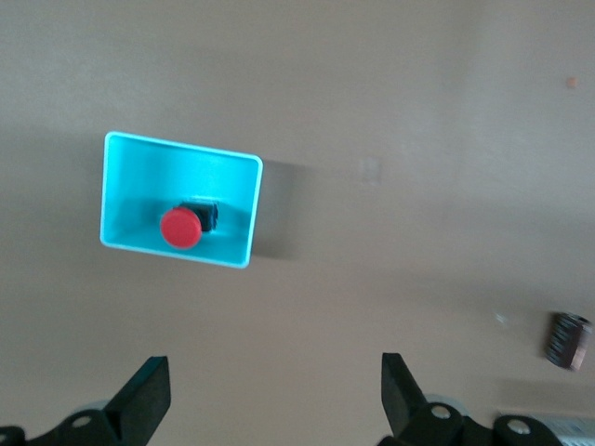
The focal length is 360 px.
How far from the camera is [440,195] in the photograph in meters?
0.411

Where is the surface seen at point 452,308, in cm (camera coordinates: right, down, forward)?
(18.8, 10.0, 44.3)

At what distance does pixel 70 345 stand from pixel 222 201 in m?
0.274

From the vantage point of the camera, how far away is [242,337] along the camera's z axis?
451mm

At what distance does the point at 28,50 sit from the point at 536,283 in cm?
63.0

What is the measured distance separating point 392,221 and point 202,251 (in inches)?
8.49

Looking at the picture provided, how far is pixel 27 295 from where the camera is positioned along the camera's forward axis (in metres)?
0.437

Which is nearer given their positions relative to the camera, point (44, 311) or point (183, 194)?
point (183, 194)

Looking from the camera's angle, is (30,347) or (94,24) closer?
(94,24)

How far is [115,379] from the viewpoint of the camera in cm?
46.4

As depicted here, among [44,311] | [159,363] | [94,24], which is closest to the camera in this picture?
[159,363]

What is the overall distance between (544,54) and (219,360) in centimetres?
51.0

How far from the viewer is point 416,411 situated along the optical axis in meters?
0.111

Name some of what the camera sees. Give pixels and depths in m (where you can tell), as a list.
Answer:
- red button (181, 229): 0.338 m
- cyan bin (180, 147)

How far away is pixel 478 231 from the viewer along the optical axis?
1.381ft

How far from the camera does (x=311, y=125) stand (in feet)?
1.291

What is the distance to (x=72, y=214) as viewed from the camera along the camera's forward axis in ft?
1.360

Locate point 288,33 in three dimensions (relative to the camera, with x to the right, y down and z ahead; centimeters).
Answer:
(-1.2, -20.1, 37.2)
